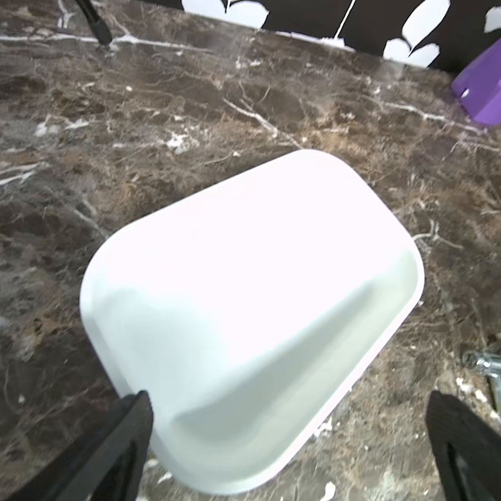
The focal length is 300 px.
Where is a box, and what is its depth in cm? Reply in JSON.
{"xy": [244, 282], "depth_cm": 26.4}
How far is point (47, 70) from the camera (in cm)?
30.3
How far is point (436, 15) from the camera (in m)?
0.561
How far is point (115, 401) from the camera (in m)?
0.198
